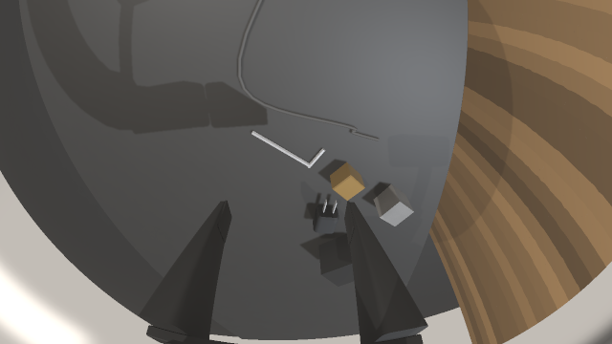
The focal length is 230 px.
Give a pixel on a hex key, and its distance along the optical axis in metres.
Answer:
[289,153], 0.260 metres

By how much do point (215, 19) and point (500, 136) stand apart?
730 mm

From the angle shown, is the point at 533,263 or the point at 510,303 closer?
the point at 533,263

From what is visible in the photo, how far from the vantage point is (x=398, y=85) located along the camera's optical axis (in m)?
0.22

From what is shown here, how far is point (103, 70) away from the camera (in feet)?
0.61

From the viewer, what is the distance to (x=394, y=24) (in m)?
0.18

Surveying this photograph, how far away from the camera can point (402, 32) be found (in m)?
0.18

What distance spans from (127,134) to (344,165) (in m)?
0.28

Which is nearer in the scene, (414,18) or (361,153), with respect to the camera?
(414,18)

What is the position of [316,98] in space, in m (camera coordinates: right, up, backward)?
(0.011, 0.073, -0.227)

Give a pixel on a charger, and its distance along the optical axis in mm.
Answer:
[325,218], 293 mm

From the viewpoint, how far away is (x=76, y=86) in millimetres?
188

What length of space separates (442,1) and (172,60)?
27.7 centimetres

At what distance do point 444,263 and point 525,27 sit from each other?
1.01 meters

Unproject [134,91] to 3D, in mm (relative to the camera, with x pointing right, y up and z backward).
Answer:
(-195, 92, -206)

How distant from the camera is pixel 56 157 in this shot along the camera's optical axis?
121.7cm

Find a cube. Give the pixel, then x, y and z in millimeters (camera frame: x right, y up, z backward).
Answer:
[346,182], at (45, -11, -256)

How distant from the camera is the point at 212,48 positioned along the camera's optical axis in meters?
0.19

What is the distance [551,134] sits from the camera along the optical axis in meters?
0.32

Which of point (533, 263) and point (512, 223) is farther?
point (512, 223)
